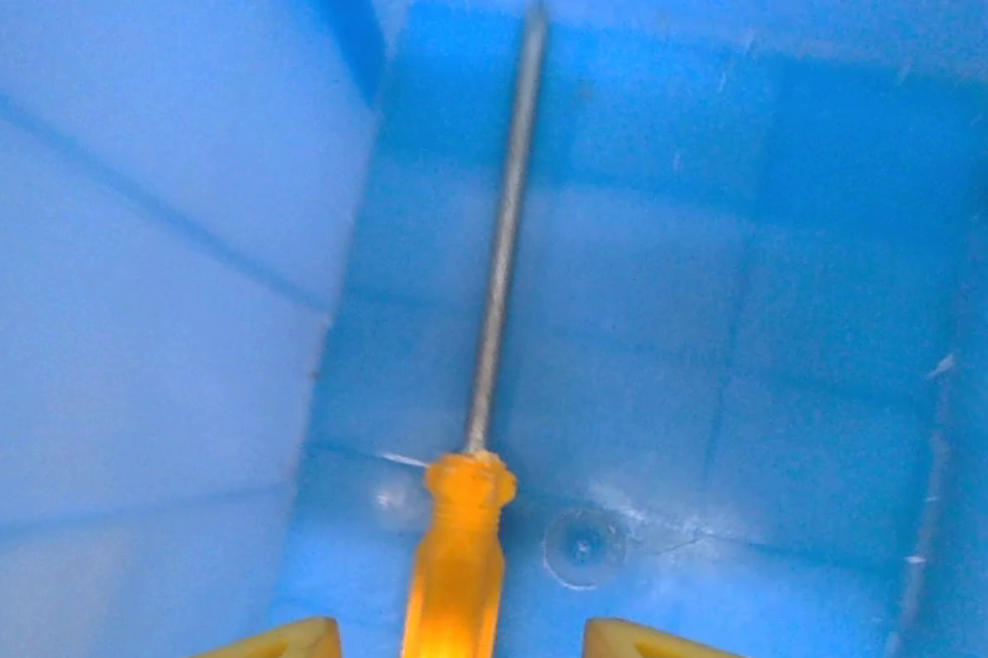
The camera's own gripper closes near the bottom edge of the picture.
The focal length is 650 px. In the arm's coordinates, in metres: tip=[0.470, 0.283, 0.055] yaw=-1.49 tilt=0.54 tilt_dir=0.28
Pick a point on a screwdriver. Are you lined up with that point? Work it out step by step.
Screwdriver: pixel (455, 589)
Going straight down, the gripper lands at: (478, 609)
Offset right in the image: about -0.004 m
Offset up in the image: about 0.003 m
Image right, in the arm's axes = (cos(yaw), sin(yaw)) = (cos(-1.49), sin(-1.49)) = (0.081, -0.997)
Image up, in the arm's axes = (-sin(yaw), cos(yaw)) = (0.997, 0.081)
Move = offset right * image right + offset up * image up = -0.004 * (0.081, -0.997) + 0.003 * (0.997, 0.081) = (0.003, 0.004) m
Goal = tip + move = (0.470, 0.283) + (0.003, 0.004) = (0.473, 0.287) m
Length of the move = sqrt(0.003^2 + 0.004^2) = 0.005 m
Lined up (within 0.02 m)? 0.005 < 0.02, so yes
